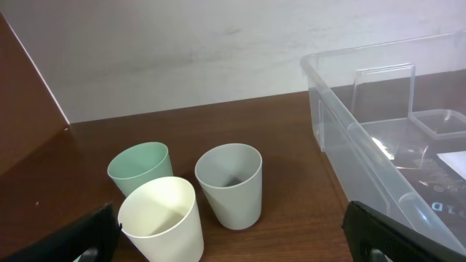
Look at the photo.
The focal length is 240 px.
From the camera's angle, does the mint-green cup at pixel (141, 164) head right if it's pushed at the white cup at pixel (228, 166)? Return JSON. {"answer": "yes"}
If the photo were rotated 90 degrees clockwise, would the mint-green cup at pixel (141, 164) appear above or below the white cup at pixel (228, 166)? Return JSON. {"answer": "above"}
